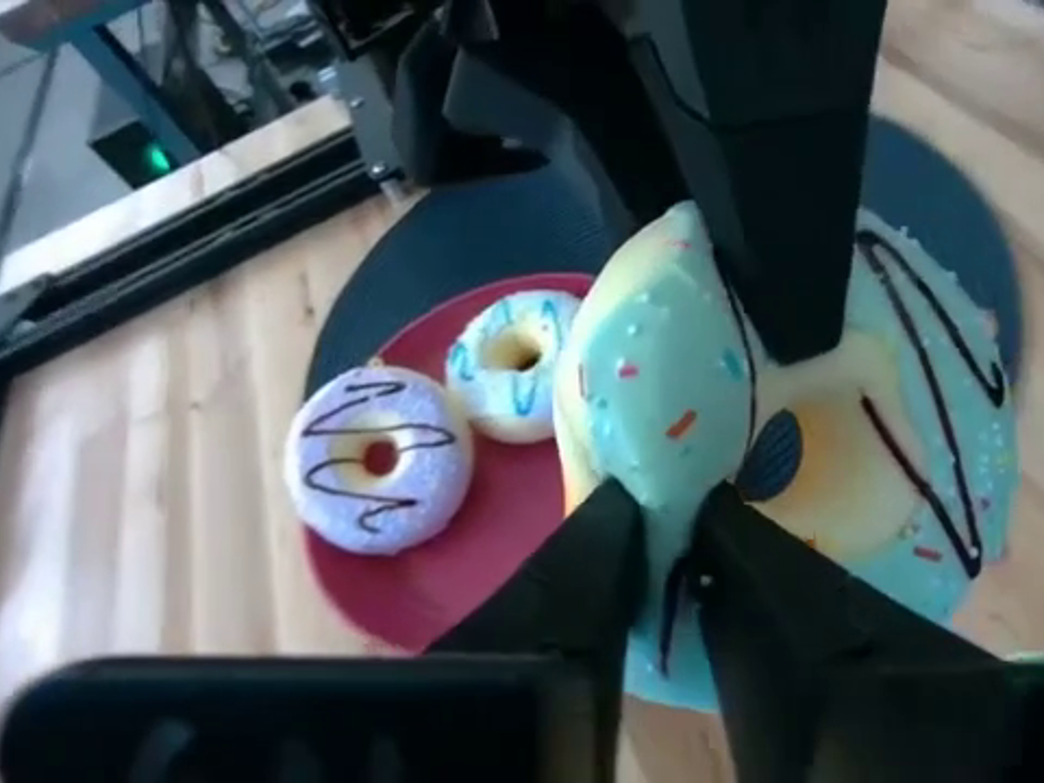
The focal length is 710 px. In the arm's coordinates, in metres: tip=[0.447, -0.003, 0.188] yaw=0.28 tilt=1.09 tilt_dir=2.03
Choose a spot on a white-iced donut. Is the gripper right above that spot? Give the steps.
White-iced donut: pixel (379, 455)
Spot straight below the gripper: (674, 520)
Error right in the image ≈ -0.156 m
Error up in the image ≈ 0.127 m
Image right, in the arm's axes = (cos(yaw), sin(yaw)) = (cos(0.28), sin(0.28)) = (0.961, 0.276)
Image up, in the arm's axes = (-sin(yaw), cos(yaw)) = (-0.276, 0.961)
Move = error right * image right + error up * image up = -0.156 * (0.961, 0.276) + 0.127 * (-0.276, 0.961) = (-0.185, 0.079) m
Target = tip + move = (0.447, -0.003) + (-0.185, 0.079) = (0.262, 0.076) m
Distance to move = sqrt((-0.185)^2 + 0.079^2) = 0.201 m
Lined up (within 0.02 m)? 0.201 >= 0.02, so no
